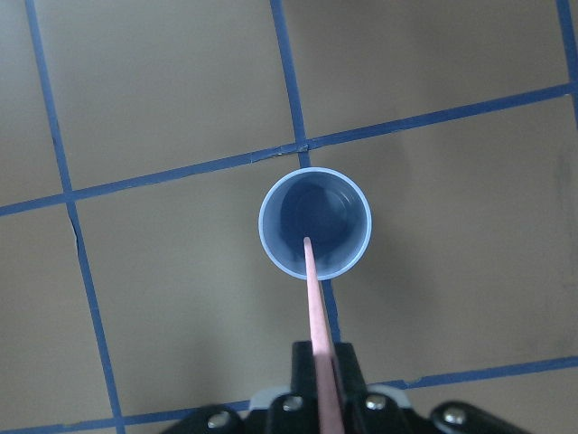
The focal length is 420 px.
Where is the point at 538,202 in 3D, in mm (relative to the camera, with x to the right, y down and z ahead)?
(216, -11, 368)

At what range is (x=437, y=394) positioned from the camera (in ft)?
1.28

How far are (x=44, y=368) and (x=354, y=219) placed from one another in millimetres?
366

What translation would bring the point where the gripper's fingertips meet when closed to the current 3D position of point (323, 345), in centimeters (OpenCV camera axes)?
(0.1, -0.9, 0.1)

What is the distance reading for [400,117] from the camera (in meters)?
0.38

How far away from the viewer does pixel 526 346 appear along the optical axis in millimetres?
377

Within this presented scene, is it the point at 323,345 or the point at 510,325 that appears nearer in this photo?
the point at 323,345

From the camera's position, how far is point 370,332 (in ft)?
1.30

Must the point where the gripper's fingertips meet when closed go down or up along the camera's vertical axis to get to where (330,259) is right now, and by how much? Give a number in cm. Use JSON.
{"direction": "up", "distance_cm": 2.4}

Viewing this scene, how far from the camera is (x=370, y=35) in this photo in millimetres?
377

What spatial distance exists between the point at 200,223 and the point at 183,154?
7.0cm

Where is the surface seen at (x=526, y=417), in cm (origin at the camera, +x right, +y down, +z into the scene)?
(21.4, 18.6, 38.1)

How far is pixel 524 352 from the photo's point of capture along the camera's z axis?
1.239ft

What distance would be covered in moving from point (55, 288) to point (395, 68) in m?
0.40

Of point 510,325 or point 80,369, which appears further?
point 80,369

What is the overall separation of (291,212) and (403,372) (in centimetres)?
18.4

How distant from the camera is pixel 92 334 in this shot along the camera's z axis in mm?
433

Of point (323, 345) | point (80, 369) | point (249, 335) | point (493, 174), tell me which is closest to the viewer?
point (323, 345)

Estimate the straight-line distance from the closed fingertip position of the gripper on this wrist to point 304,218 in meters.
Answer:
0.24

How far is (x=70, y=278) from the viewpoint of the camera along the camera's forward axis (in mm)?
432

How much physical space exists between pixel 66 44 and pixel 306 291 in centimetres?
34.2

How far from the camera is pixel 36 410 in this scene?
44.8 cm

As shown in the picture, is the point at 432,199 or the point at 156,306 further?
the point at 156,306

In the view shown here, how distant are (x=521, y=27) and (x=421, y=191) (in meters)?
0.16

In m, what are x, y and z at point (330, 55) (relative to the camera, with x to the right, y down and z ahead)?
(0.033, -0.145, 0.383)

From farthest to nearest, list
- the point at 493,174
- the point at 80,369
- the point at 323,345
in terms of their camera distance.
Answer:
the point at 80,369 > the point at 493,174 > the point at 323,345

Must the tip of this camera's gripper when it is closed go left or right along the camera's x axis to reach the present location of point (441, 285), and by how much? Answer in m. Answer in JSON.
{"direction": "right", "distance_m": 0.124}
